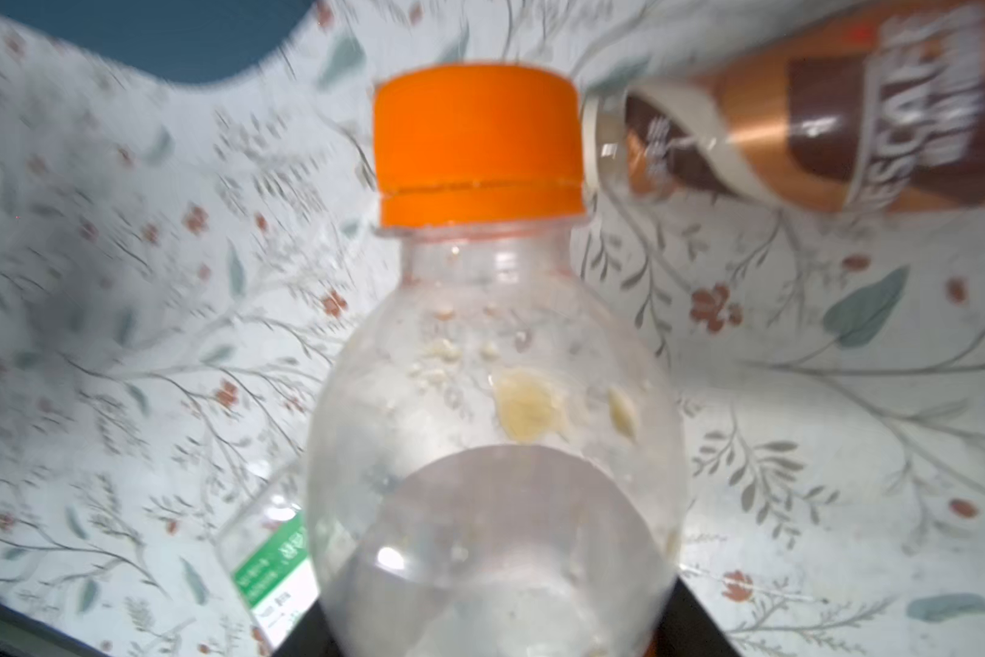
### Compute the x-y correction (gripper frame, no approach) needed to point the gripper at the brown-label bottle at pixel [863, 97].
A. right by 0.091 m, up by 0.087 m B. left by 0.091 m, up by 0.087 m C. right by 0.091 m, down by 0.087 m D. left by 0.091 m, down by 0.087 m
A

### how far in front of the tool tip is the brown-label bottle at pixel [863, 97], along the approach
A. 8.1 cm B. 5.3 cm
B

